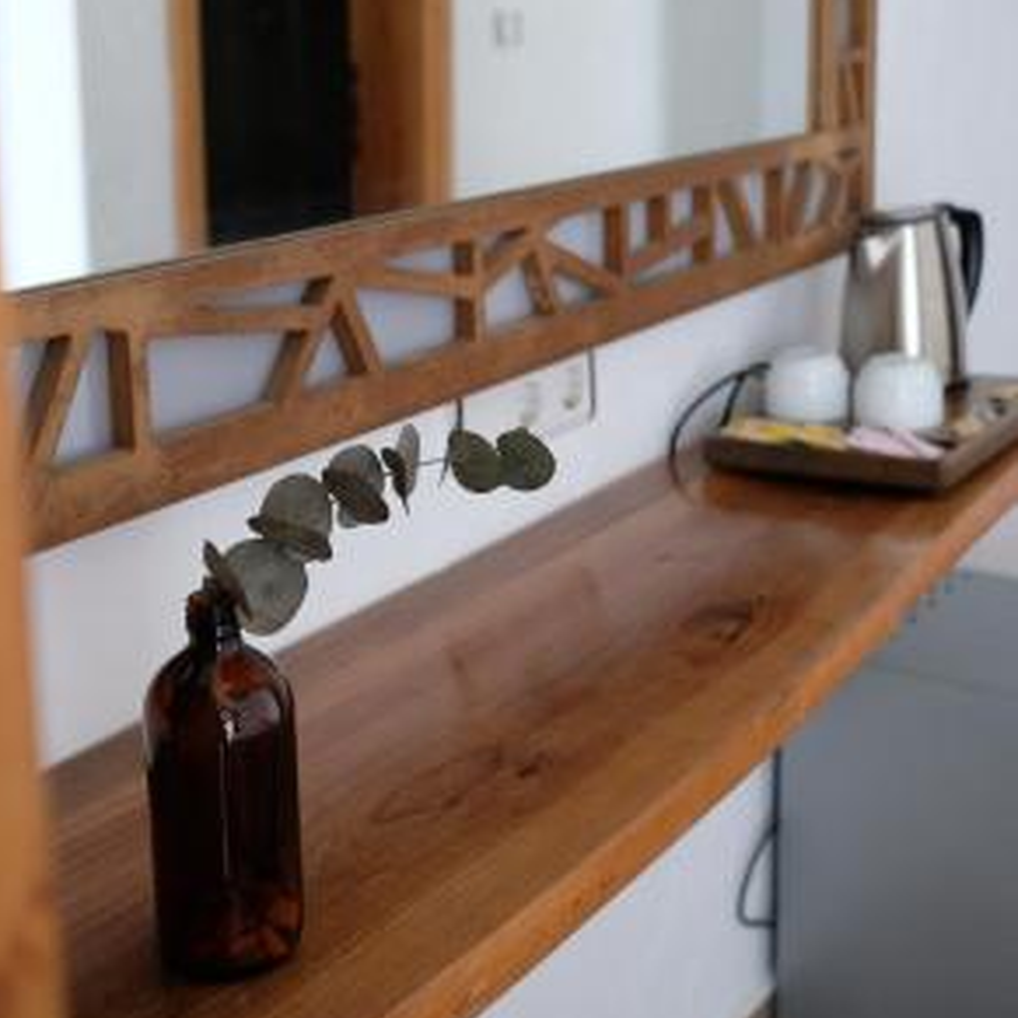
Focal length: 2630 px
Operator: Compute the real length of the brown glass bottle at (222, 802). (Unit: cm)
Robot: 21cm
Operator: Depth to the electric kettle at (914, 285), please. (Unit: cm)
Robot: 237cm
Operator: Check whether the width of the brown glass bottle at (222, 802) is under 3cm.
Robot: No
